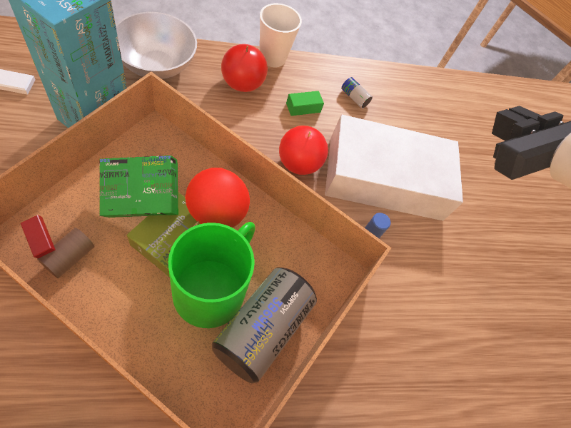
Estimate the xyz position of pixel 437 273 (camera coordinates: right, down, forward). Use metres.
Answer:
(0.215, 0.085, 0.627)

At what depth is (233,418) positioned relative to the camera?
0.489 m

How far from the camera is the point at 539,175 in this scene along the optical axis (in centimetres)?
75.3

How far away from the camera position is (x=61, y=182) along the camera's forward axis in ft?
1.910

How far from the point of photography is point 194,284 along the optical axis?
0.548 metres

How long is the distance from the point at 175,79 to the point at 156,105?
0.076m

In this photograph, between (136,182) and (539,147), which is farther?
(136,182)

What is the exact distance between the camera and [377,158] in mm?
630

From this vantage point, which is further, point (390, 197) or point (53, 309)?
point (390, 197)

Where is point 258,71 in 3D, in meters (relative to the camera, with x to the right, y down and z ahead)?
(-0.041, -0.217, 0.674)

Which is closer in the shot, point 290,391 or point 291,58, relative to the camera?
point 290,391

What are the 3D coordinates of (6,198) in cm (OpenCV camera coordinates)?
(-33.0, -1.8, 52.2)

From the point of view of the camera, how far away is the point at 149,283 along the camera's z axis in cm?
54.2

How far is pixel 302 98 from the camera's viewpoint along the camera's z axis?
70.3 centimetres

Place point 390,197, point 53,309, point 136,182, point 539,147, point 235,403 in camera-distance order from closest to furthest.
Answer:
point 539,147, point 53,309, point 235,403, point 136,182, point 390,197

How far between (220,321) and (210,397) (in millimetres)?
84

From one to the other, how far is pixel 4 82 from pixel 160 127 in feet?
0.736

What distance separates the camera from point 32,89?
0.646m

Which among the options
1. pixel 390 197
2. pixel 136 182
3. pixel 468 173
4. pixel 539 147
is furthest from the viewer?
pixel 468 173

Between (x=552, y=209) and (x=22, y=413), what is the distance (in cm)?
78.9

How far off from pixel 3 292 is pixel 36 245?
0.235 ft

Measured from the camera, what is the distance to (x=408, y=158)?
0.640m

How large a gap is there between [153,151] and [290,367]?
0.351 meters
